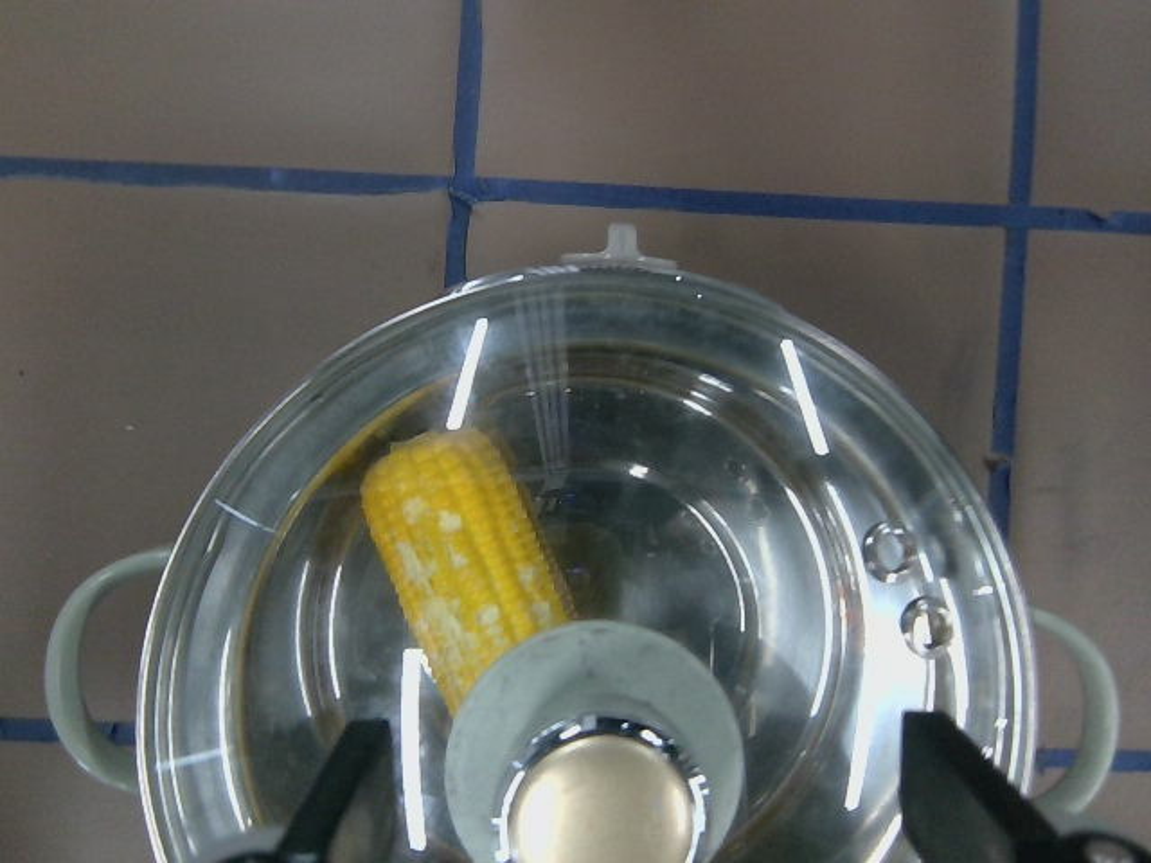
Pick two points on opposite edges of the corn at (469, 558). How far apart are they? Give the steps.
Physical span ≈ 4.9 cm
Opposite edges: (398, 592), (536, 527)
Span in the image = √((536 − 398)² + (592 − 527)²) = 153 px
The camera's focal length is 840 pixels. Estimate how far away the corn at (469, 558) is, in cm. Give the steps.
Depth = focal length × physical span ÷ span in the image = 840 × 4.9 ÷ 153 = 26.9 cm
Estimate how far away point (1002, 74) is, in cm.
35.8
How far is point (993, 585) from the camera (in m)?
0.229
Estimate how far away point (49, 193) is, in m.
0.348
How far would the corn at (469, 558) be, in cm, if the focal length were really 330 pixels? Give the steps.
Depth = focal length × physical span ÷ span in the image = 330 × 4.9 ÷ 153 = 10.6 cm
